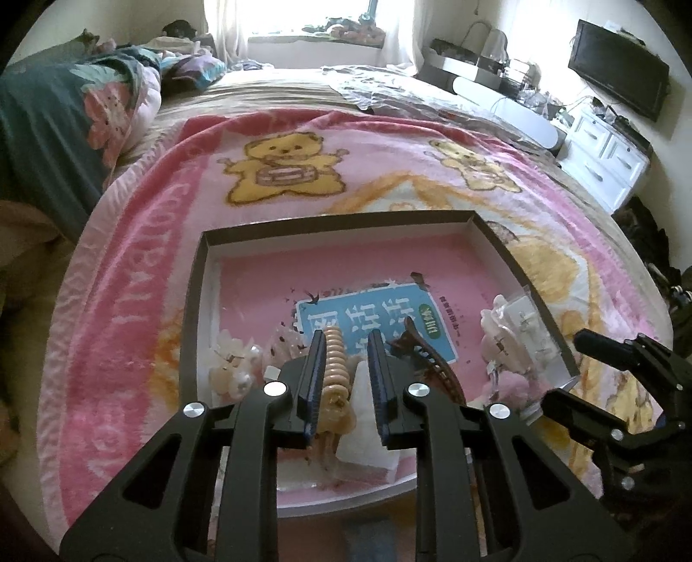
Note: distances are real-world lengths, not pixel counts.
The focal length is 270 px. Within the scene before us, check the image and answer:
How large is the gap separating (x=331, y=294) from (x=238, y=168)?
259 mm

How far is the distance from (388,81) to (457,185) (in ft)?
3.310

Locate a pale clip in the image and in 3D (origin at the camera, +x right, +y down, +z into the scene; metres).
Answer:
(505, 337), at (0.131, 0.051, 0.186)

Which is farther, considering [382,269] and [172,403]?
[382,269]

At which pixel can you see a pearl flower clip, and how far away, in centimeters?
(229, 368), 15.5 centimeters

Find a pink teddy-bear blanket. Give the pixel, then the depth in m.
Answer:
[303,173], 0.357 m

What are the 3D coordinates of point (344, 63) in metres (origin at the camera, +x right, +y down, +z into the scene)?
(-0.014, -2.093, 2.010)

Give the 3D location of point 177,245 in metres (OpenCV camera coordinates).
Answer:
(-0.185, -0.034, 0.250)

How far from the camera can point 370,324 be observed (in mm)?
215

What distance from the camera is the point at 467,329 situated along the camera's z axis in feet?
0.727

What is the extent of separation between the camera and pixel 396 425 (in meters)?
0.066

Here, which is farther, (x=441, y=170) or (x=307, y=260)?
(x=441, y=170)

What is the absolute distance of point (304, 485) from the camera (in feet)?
0.425

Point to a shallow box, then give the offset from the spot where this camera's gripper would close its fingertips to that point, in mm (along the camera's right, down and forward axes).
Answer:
(497,242), offset (168, -72, 131)

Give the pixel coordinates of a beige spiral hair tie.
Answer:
(335, 368)

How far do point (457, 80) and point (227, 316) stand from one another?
2526mm

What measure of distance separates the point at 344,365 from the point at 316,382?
0.077 meters

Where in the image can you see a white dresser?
(605, 160)

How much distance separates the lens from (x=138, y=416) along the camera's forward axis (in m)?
0.138

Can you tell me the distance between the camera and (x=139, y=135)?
0.396 meters

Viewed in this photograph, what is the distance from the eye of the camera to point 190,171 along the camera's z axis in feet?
1.105

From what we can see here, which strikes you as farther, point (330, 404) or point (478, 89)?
point (478, 89)

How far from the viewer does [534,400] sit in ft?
0.542
